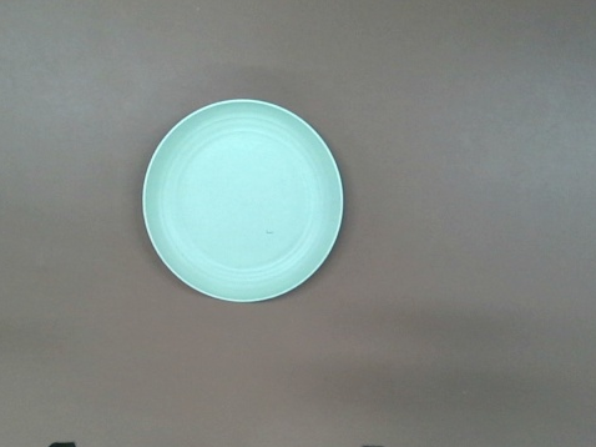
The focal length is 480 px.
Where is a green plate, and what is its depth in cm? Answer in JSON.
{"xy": [242, 200], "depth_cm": 56.3}
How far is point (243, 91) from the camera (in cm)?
54.3
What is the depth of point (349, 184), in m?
0.560
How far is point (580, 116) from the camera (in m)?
0.536
